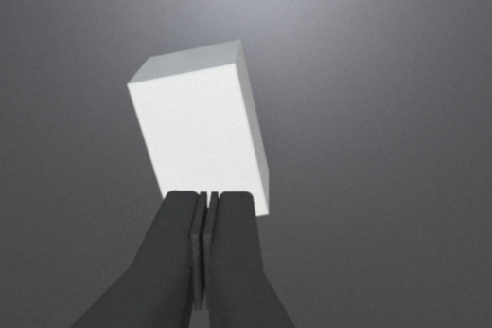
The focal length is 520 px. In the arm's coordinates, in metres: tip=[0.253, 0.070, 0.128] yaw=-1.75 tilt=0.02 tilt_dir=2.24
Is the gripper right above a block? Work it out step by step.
Block: pixel (202, 122)
Where the gripper would land: (234, 97)
Offset right in the image ≈ -0.012 m
Offset up in the image ≈ -0.009 m
Image right, in the arm's axes = (cos(yaw), sin(yaw)) = (cos(-1.75), sin(-1.75)) = (-0.178, -0.984)
Image up, in the arm's axes = (-sin(yaw), cos(yaw)) = (0.984, -0.178)
Move = offset right * image right + offset up * image up = -0.012 * (-0.178, -0.984) + (-0.009) * (0.984, -0.178) = (-0.007, 0.013) m
Goal = tip + move = (0.253, 0.070) + (-0.007, 0.013) = (0.246, 0.083) m
Length of the move = sqrt((-0.007)^2 + 0.013^2) = 0.015 m
Lined up (within 0.02 m)? 0.015 < 0.02, so yes
